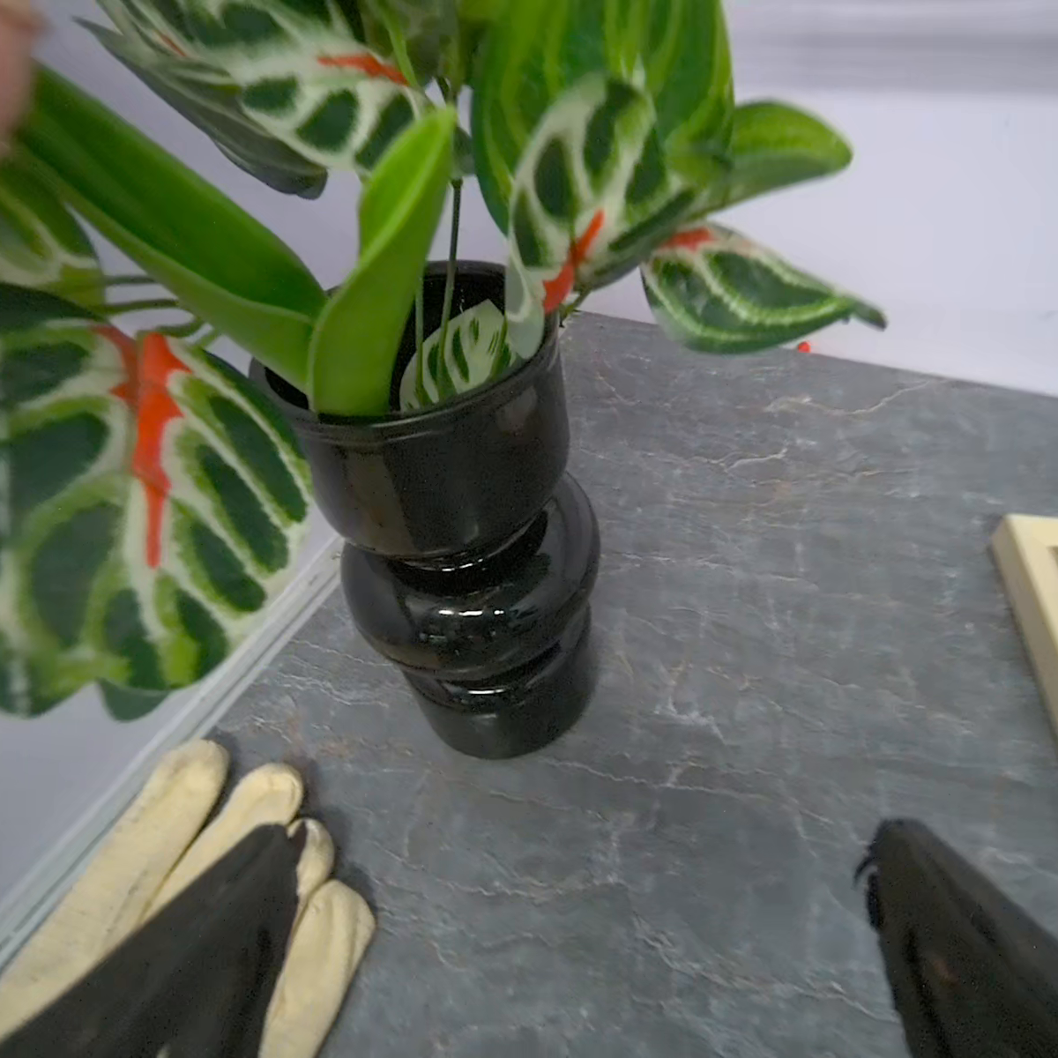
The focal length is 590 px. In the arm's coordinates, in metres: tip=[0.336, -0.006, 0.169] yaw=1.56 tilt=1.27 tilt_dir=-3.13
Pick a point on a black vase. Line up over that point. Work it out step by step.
Black vase: pixel (451, 497)
Going straight down, the gripper lands at: (599, 1026)
Gap right in the picture ≈ -0.035 m
Gap up in the picture ≈ 0.095 m
Picture right, in the arm's axes = (cos(yaw), sin(yaw)) = (cos(1.56), sin(1.56)) = (0.011, 1.000)
Picture up, in the arm's axes = (-sin(yaw), cos(yaw)) = (-1.000, 0.011)
Move = gap right × picture right + gap up × picture up = -0.035 × (0.011, 1.000) + 0.095 × (-1.000, 0.011) = (-0.095, -0.034) m
New position = tip + move = (0.336, -0.006) + (-0.095, -0.034) = (0.241, -0.040) m
Distance to move = √((-0.095)² + (-0.034)²) = 0.101 m
Lined up already (within 0.02 m)? 0.101 ≥ 0.02, so no
